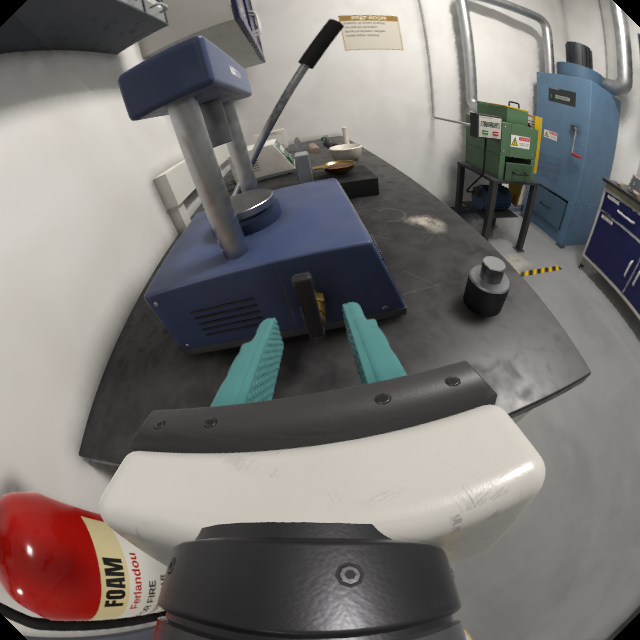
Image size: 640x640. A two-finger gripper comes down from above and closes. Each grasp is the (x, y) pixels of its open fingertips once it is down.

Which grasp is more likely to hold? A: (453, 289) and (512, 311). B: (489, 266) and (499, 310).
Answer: B

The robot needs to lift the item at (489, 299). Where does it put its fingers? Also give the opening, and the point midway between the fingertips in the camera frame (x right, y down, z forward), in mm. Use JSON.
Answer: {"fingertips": [[461, 273], [515, 294]], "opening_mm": 79, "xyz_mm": [217, -46, 286]}

